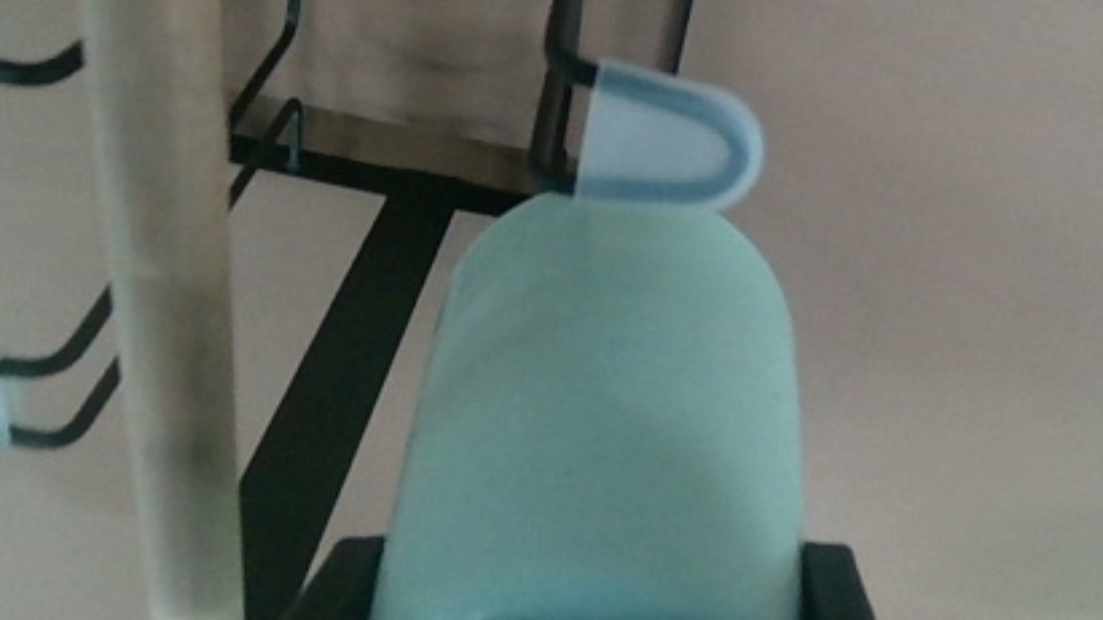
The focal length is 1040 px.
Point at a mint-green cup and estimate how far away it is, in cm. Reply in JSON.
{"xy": [589, 532], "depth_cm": 12.5}
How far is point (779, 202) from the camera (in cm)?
31.9
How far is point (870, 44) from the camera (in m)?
0.290
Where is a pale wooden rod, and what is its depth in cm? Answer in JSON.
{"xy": [138, 103], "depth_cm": 11.0}
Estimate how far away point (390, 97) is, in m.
0.306
